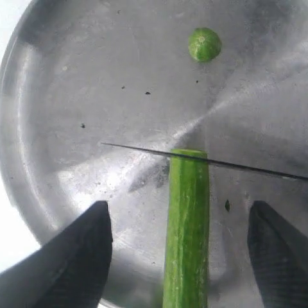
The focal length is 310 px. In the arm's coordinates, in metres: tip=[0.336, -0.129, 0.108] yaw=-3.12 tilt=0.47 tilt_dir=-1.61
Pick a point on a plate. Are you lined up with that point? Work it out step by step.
Plate: pixel (37, 96)
Going straight down, the gripper lands at: (175, 204)
Error right in the image ≈ -0.088 m
Error up in the image ≈ 0.067 m
Image right, in the arm's axes = (cos(yaw), sin(yaw)) = (cos(-3.12), sin(-3.12)) = (-1.000, -0.022)
Image up, in the arm's axes = (-sin(yaw), cos(yaw)) = (0.022, -1.000)
Move = error right × image right + error up × image up = -0.088 × (-1.000, -0.022) + 0.067 × (0.022, -1.000) = (0.089, -0.065) m
Goal = tip + move = (0.336, -0.129) + (0.089, -0.065) = (0.425, -0.194) m
Distance to move = √(0.089² + (-0.065)²) = 0.110 m
Lined up (within 0.02 m)? 0.110 ≥ 0.02, so no
